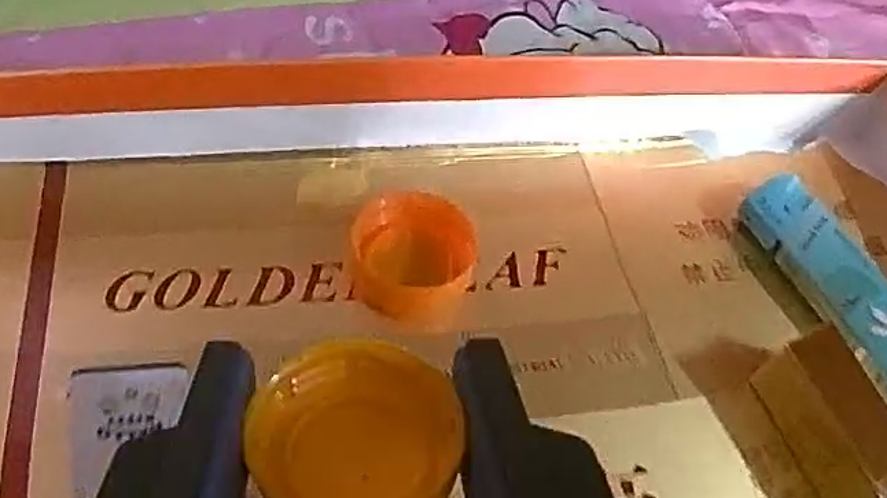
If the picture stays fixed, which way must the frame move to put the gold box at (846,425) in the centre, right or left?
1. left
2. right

2.

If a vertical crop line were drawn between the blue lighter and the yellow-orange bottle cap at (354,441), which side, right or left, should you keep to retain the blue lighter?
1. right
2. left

1.

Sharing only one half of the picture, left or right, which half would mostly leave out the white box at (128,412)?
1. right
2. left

1.

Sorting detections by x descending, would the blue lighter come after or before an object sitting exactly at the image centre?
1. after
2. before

2.

